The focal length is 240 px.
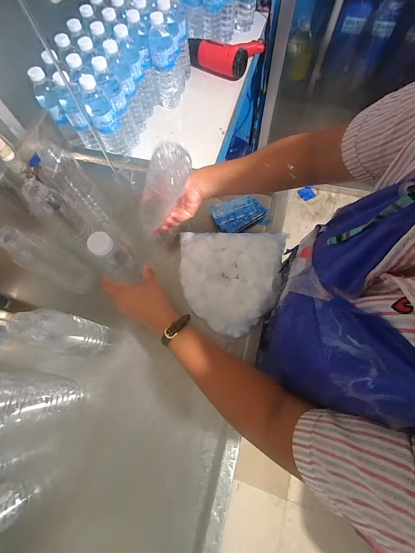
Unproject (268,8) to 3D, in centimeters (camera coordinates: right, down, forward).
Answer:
(22.8, -100.8, 91.0)

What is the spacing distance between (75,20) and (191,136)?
0.37m

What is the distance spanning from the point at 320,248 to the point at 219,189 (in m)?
0.23

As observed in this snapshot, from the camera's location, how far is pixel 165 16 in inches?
23.51

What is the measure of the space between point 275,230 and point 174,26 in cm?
62.0

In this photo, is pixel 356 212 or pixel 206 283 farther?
pixel 206 283

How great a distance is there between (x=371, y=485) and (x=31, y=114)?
0.83m

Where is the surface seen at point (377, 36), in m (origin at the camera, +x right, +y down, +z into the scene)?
(1.051, -1.489, 1.499)

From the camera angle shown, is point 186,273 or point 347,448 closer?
point 347,448

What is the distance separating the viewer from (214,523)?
14.79 inches

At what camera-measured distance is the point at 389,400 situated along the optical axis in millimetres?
177

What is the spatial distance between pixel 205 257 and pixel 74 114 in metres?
0.46

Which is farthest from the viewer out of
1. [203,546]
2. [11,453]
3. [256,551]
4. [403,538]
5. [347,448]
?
[256,551]

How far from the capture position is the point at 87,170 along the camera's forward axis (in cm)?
65.1

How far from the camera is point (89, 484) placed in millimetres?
418

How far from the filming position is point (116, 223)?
1.940 ft

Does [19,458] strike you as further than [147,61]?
No

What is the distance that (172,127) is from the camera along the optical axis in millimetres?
760

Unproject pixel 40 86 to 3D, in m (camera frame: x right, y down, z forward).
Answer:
(-0.368, -0.419, 0.533)

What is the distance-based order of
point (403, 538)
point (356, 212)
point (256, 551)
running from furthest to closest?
point (256, 551), point (356, 212), point (403, 538)

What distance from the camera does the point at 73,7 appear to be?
591mm

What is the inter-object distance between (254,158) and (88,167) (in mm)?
470

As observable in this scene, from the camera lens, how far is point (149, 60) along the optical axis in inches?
25.38
